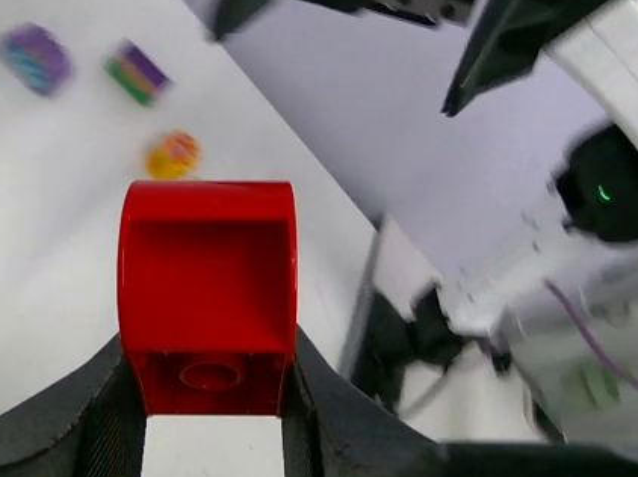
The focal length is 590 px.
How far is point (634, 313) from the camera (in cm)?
95.0
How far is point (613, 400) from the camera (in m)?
1.09
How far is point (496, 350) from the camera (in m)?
1.03
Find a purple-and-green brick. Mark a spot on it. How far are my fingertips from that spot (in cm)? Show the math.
Where the fingertips would meet: at (216, 330), depth ≈ 14.9 cm
Purple-and-green brick: at (132, 68), depth ≈ 64.1 cm
Ahead = object depth - fingertip depth = 64.1 - 14.9 = 49.2 cm
Right of the fingertips ≈ -11.1 cm
Down from the fingertips ≈ -22.6 cm
Straight-line distance = √(ahead² + right² + down²) = √(49.2² + (-11.1)² + (-22.6)²) = 55.3 cm
